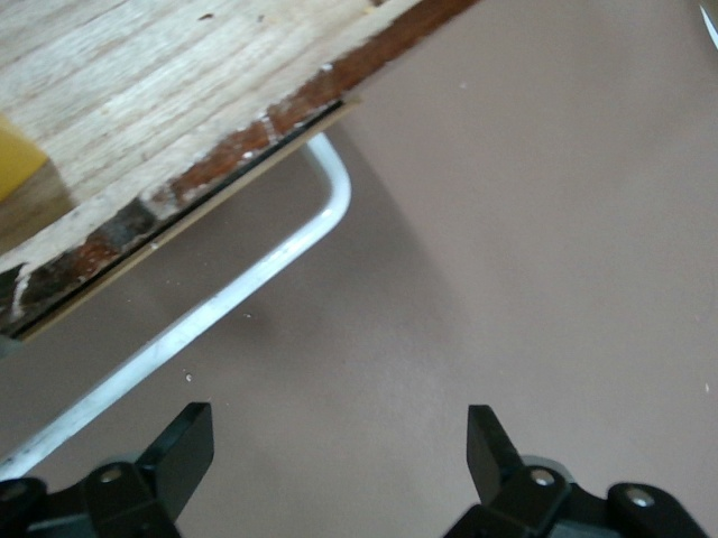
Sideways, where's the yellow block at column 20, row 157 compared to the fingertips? 4.2 inches to the left
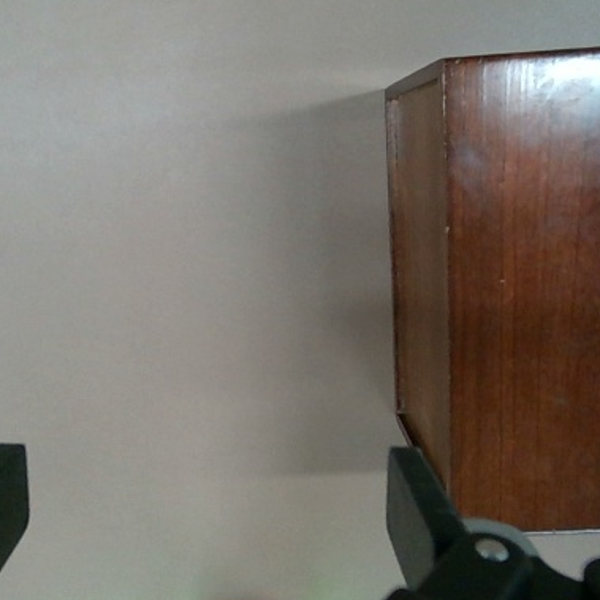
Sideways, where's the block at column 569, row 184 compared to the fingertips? 8.9 inches to the right
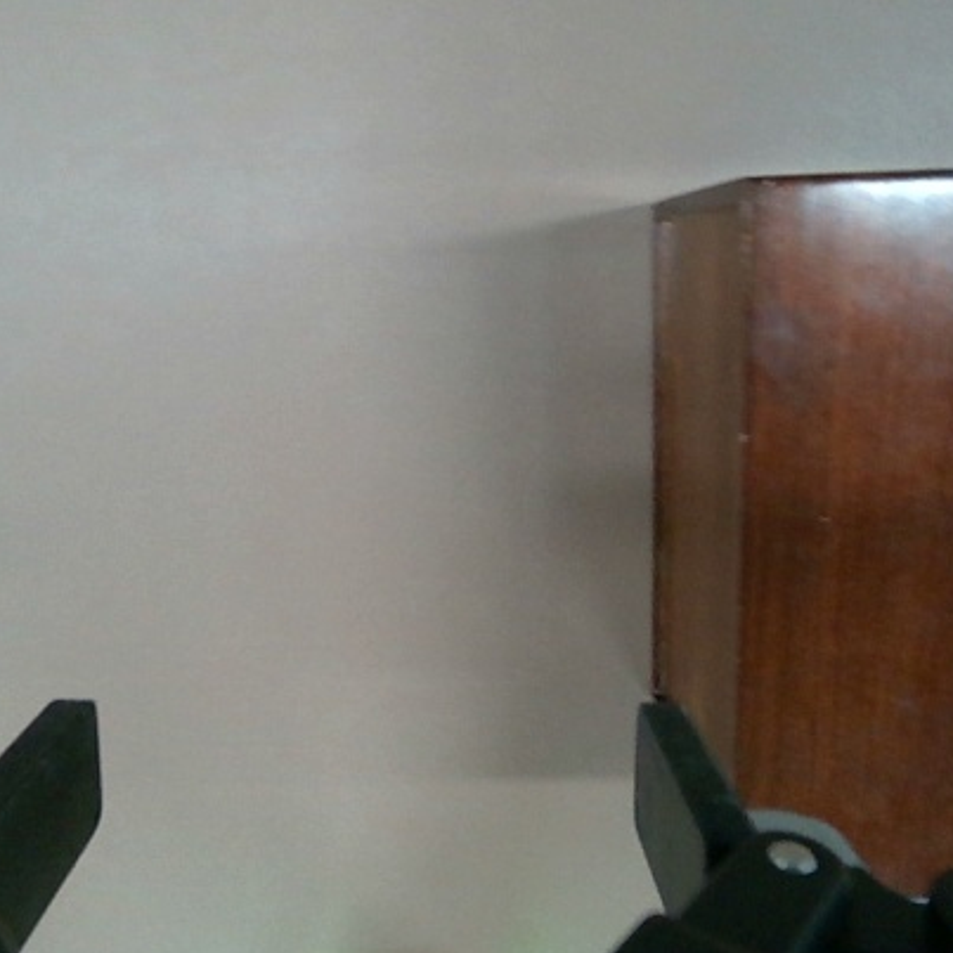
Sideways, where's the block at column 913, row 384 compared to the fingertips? 8.8 inches to the right
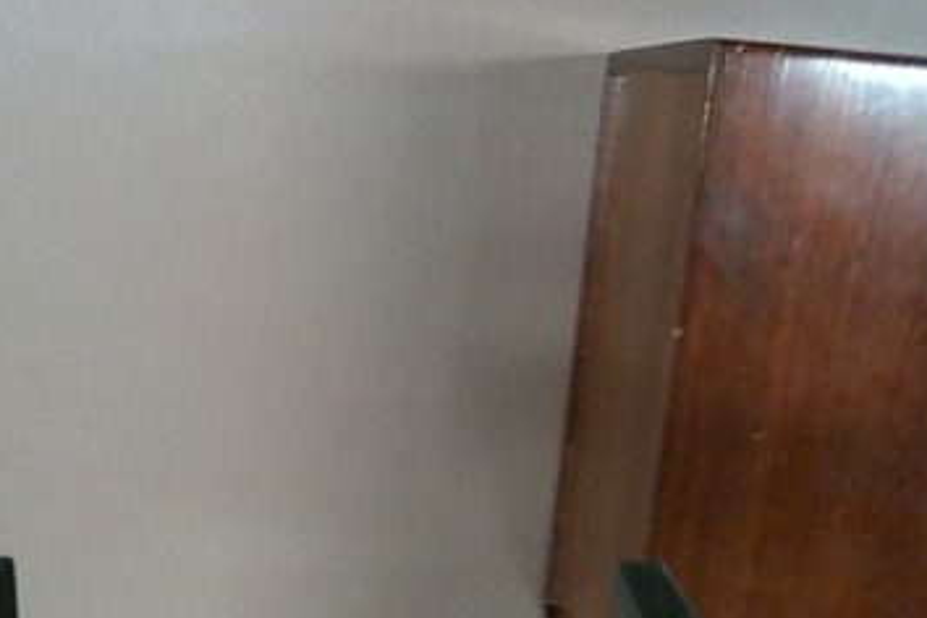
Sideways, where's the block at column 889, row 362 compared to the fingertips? 8.2 inches to the right
